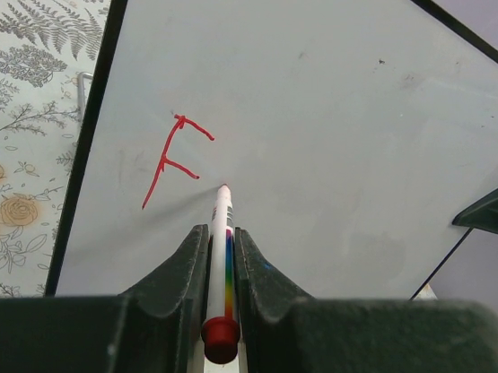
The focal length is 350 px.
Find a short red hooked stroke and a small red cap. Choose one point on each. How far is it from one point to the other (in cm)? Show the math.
Short red hooked stroke: at (181, 120), depth ≈ 18.2 cm
Small red cap: at (221, 331), depth ≈ 8.7 cm
Gap in the image plane ≈ 7.5 cm
Depth gap = 18.2 - 8.7 = 9.5 cm
Distance = √(gap in the image plane² + depth gap²) = √(7.5² + 9.5²) = 12.1 cm
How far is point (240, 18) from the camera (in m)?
0.164
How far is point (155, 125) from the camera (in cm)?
17.8
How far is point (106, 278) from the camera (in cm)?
22.0
